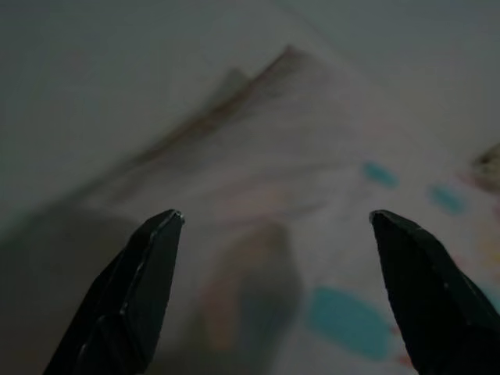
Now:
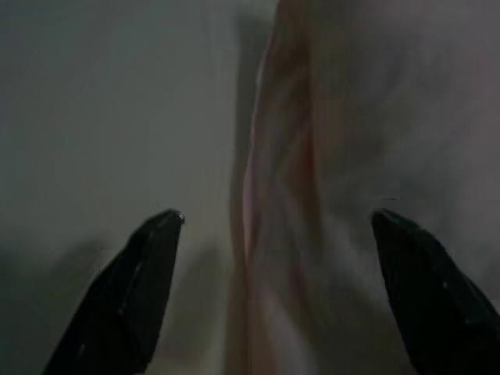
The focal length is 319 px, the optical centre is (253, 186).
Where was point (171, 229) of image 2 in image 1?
on the gripper
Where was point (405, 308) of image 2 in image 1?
on the gripper
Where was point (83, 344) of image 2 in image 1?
on the gripper
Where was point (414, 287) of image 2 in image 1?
on the gripper
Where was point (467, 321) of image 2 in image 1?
on the gripper
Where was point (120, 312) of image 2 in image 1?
on the gripper
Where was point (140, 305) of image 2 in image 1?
on the gripper
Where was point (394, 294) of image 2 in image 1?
on the gripper
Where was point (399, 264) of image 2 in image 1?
on the gripper
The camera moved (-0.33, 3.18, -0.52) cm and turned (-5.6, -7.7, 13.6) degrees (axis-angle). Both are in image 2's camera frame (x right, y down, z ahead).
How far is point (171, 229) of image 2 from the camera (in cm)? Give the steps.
Match in image 1: it moves with the camera, so can't triangulate
Depth by eye ≈ 10.0 cm
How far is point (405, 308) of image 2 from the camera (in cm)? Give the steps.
Match in image 1: it moves with the camera, so can't triangulate
Depth by eye ≈ 8.7 cm
